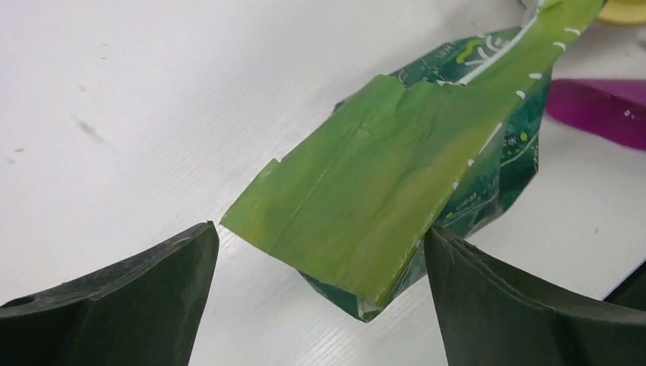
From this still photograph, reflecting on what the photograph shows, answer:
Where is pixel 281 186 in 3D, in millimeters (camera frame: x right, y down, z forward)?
(-21, 2, 195)

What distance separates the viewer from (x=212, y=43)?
34.6 cm

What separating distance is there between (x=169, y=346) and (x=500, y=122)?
0.150 metres

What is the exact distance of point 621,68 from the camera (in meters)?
0.335

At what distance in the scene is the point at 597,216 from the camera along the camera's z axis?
334 millimetres

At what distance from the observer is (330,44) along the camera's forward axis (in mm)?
343

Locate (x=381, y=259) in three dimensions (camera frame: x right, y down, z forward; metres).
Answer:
(0.022, 0.029, 0.140)

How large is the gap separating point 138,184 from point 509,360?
33.9cm

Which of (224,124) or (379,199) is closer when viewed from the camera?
(379,199)

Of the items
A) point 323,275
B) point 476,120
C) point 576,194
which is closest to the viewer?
point 323,275

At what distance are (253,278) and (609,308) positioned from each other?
302 millimetres

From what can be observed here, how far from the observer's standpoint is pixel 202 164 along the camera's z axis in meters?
0.344

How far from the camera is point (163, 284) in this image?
0.104m

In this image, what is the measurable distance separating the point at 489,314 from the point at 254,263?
277mm

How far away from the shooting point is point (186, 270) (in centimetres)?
12.0

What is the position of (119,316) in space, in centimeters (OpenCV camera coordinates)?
(-4.4, 2.9, 8.4)

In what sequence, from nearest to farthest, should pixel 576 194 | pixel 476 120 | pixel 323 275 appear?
pixel 323 275, pixel 476 120, pixel 576 194

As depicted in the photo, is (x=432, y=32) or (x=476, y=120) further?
(x=432, y=32)

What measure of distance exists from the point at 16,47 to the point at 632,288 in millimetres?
597

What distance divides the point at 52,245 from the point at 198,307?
296mm

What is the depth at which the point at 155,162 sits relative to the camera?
34.5cm

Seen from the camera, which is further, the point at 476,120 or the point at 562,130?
the point at 562,130

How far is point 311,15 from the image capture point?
1.128 feet
